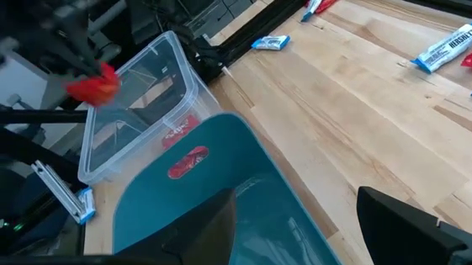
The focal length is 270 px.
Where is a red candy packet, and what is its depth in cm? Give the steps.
Location: (94, 91)
Edges: (77, 100), (116, 75)
Span in pixels = sqrt((116 - 77)**2 + (100 - 75)**2) = 46 px
True span ~ 5.7 cm
Depth = focal length * true span / span in pixels = 270 * 5.7 / 46 = 33.5 cm
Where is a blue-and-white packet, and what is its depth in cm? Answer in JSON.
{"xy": [468, 34], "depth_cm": 33.8}
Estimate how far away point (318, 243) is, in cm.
30.3
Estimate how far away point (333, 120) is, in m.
0.39
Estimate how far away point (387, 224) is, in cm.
8.2
